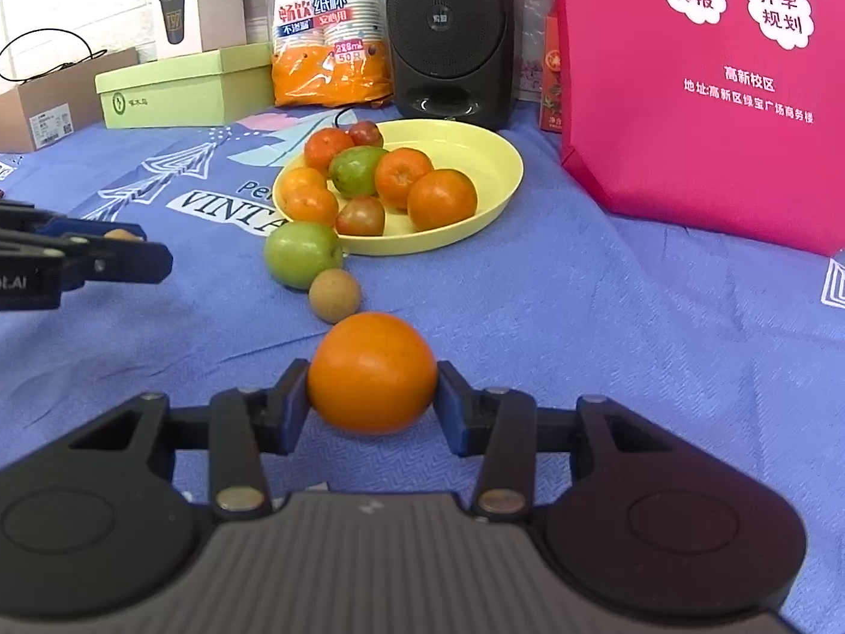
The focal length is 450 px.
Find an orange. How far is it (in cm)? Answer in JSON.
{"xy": [372, 373], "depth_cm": 11.6}
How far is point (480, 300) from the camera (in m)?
0.225
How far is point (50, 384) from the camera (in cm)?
19.0
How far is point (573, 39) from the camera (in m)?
0.262
